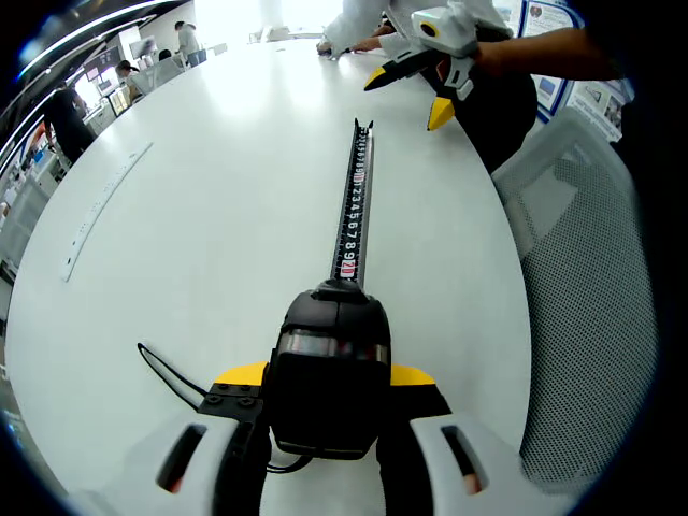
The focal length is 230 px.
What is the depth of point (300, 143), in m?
0.254
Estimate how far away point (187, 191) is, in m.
0.213
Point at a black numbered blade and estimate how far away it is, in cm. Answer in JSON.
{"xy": [349, 249], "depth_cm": 17.5}
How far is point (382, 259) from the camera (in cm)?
18.1
